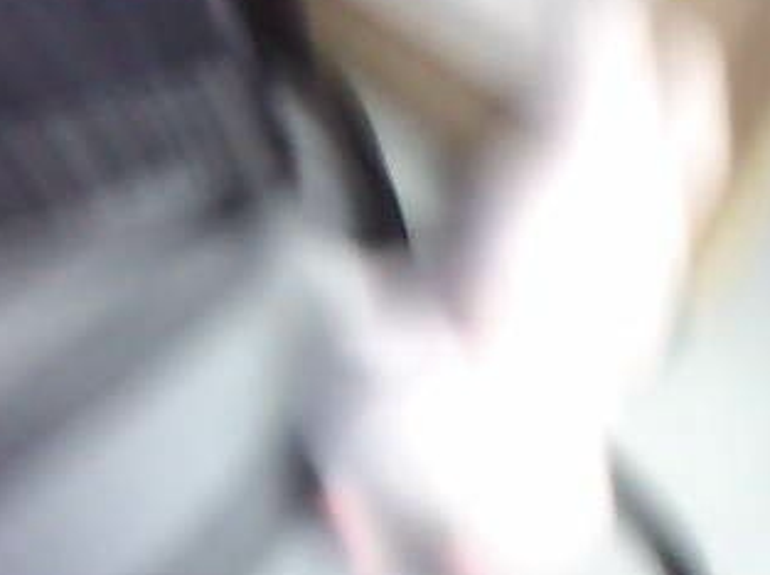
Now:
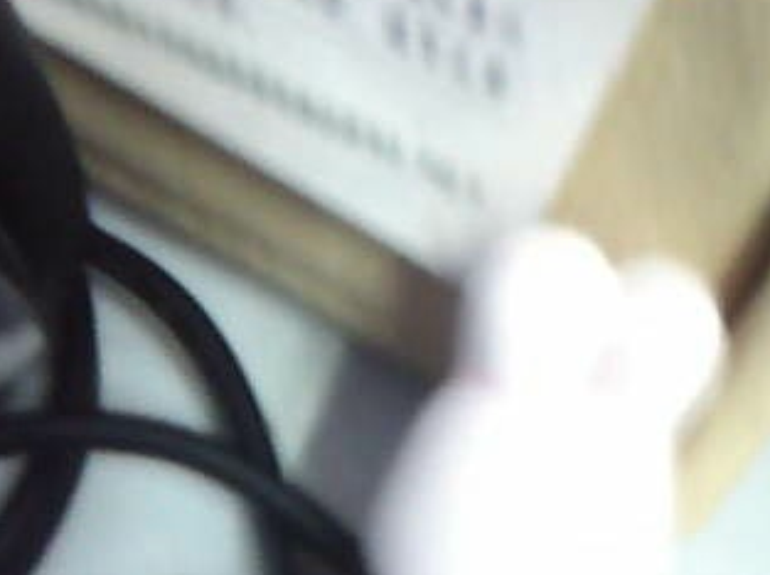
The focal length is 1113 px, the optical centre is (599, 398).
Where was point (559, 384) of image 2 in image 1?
[624, 109]
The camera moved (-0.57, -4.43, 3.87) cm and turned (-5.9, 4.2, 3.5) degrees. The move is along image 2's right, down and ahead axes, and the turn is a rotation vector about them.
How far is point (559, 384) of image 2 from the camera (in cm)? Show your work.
Same point in image 1: (624, 109)
Lens distortion: small
Without the rotation = (624, 109) rotated by (5.9, -4.2, -3.5) degrees = (520, -16)
Disparity in y = -16 - 384 = -400 px
Pixels from centre = -16 - 398 = -414 px
Depth = (focal length · move down - pixels from centre · move ahead) / disparity = (1113 · (-4.43) - (-414) · 3.87) / (-400) = (-4930.59 - (-1602.18)) / (-400) = -3328.41 / (-400) = 8.3 cm
